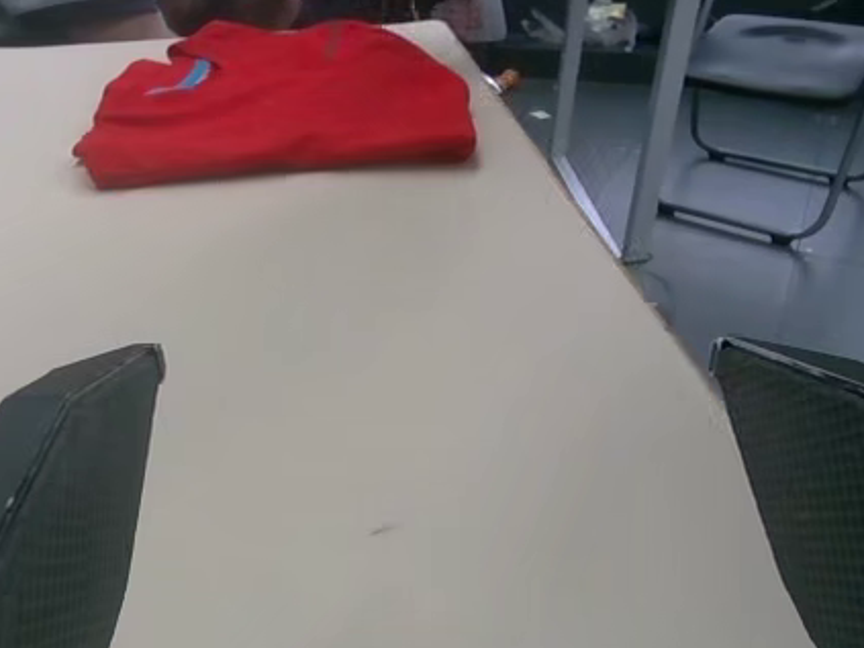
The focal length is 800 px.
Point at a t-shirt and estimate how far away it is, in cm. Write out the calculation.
Pixel: (278, 109)
Edge pixels: (97, 109), (464, 81)
Apparent span = √((464 - 97)² + (109 - 81)²) = 368 px
Physical span ≈ 21.6 cm
Distance from the camera = focal length · physical span / apparent span = 800 · 21.6 / 368 = 47.0 cm
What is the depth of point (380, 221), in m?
0.383
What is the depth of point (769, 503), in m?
0.089
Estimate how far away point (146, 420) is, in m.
0.095
